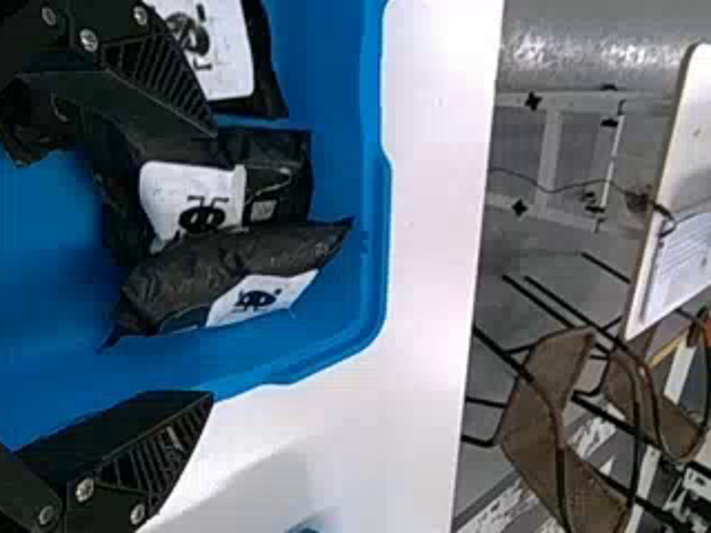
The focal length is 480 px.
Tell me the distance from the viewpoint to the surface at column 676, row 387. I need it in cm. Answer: It's 442.2 centimetres away.
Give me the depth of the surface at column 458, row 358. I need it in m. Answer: 0.524 metres, roughly.
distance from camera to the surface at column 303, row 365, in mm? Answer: Approximately 285 millimetres.
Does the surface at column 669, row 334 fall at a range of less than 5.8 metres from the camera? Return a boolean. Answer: true
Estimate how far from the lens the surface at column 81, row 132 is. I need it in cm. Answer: Close to 21.4 centimetres.
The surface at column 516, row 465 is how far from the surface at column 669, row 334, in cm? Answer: roughly 322.6 centimetres
